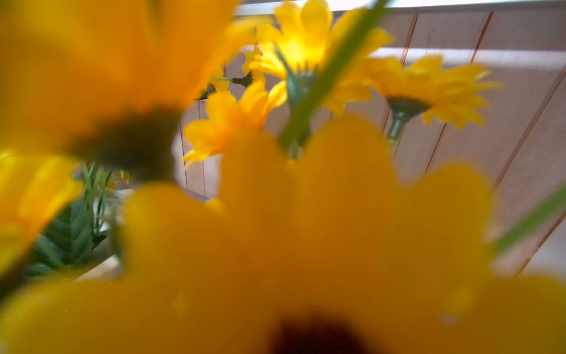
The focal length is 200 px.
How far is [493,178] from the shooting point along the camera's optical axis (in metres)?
0.248

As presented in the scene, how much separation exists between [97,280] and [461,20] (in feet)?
1.158

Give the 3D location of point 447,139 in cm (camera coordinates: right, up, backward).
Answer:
(23.1, 4.4, -25.9)

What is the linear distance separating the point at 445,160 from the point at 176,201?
13.45 inches

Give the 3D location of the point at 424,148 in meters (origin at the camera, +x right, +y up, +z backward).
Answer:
(0.213, 0.034, -0.275)

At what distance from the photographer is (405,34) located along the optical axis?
0.247m

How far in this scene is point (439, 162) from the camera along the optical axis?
0.889 ft

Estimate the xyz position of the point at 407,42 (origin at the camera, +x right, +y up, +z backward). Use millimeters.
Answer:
(172, 155, -249)

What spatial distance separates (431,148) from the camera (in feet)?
0.888

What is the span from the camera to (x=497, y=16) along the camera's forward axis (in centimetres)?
20.7

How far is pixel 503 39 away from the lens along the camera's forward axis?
0.688 feet

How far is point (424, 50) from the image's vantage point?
0.798 feet

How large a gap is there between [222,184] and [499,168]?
352 mm

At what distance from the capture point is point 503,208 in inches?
9.92

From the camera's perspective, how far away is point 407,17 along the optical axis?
0.785 ft
